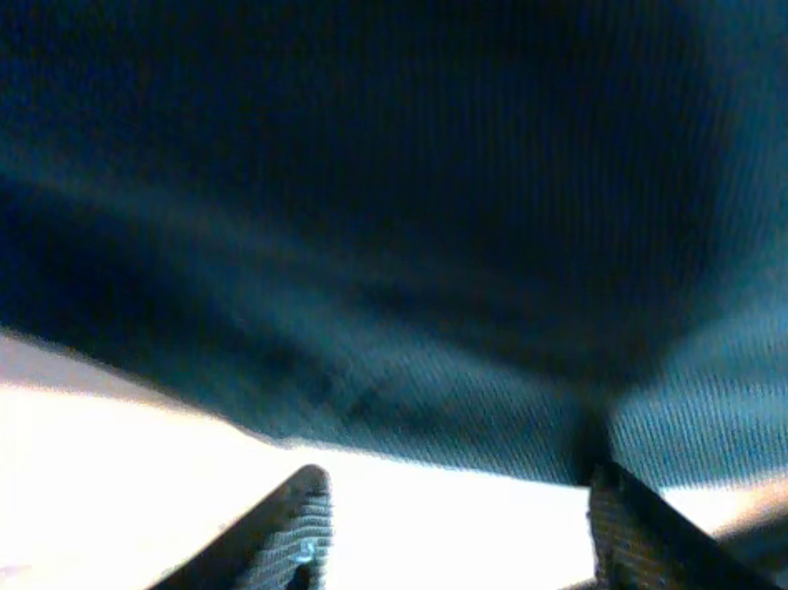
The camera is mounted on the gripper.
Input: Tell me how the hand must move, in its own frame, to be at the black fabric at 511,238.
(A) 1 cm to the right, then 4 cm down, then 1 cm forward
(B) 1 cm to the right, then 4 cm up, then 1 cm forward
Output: B
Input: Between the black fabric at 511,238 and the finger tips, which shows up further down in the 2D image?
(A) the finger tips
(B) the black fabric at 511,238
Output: A
